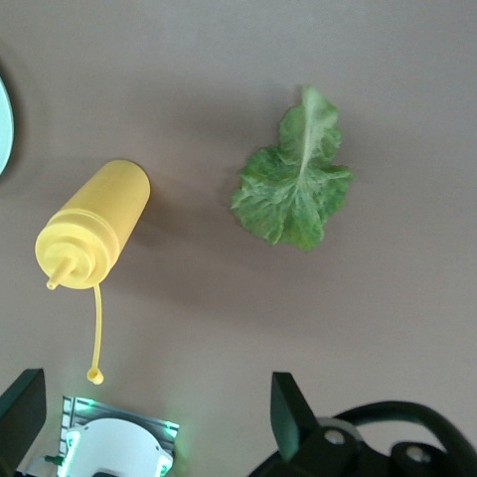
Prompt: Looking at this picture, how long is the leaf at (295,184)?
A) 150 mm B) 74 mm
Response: A) 150 mm

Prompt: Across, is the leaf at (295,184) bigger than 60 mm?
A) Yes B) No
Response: A) Yes

